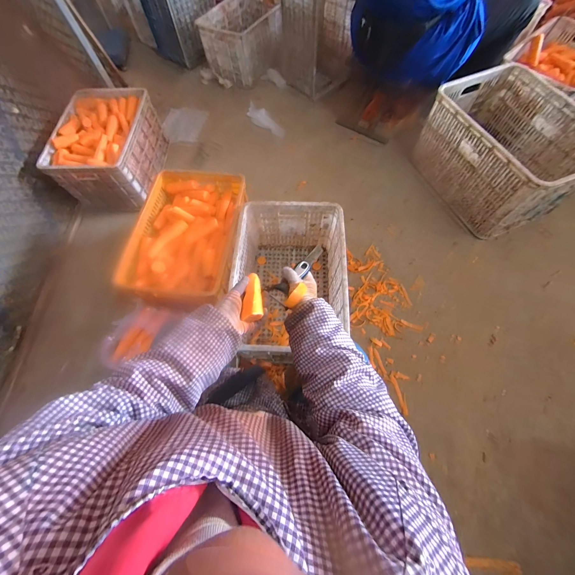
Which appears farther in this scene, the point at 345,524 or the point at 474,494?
the point at 474,494

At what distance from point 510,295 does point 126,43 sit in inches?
100.42

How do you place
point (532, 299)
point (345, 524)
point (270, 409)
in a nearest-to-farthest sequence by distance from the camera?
1. point (345, 524)
2. point (270, 409)
3. point (532, 299)

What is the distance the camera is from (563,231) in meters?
1.01

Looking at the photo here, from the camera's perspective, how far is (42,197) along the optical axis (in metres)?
1.05

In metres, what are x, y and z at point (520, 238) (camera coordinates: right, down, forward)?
(0.948, -0.199, 1.030)

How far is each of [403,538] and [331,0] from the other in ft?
6.36

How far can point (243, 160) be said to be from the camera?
128.6cm

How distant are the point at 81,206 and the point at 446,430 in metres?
1.71

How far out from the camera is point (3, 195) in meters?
0.94

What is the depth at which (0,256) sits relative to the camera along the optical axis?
2.989 feet

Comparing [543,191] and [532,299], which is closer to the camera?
[543,191]

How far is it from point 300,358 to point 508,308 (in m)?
0.93

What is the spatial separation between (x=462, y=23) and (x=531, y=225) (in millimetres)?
775

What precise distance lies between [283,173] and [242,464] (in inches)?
49.55

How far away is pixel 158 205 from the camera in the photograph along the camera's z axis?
94.1 cm

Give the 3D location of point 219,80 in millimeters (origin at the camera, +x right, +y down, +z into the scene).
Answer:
(-397, -1212, 1480)

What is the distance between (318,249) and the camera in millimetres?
618

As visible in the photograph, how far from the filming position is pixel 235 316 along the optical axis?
44.7 centimetres

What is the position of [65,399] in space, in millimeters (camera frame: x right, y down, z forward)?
(-262, 132, 299)

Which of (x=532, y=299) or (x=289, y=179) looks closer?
(x=532, y=299)

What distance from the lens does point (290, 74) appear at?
1413 mm

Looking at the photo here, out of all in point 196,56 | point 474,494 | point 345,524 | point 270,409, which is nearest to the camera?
point 345,524
